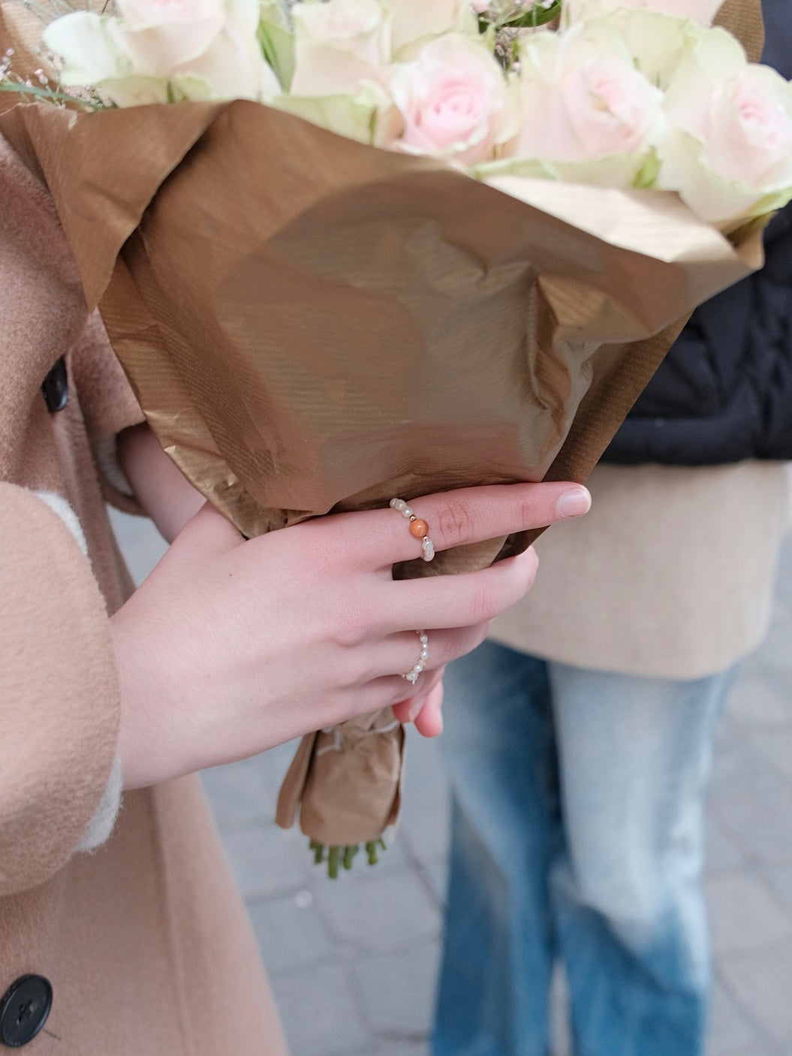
Q1. gripper aperture needed for the white rose at <584, 110>?
1. 0.031 metres
2. 0.226 metres
3. 0.060 metres
4. 0.117 metres
A1. 3

Q2. What's the z-distance of the white rose at <584, 110> from the camera?
1. 0.381 metres
2. 0.551 metres
3. 0.263 metres
4. 0.182 metres
A2. 2

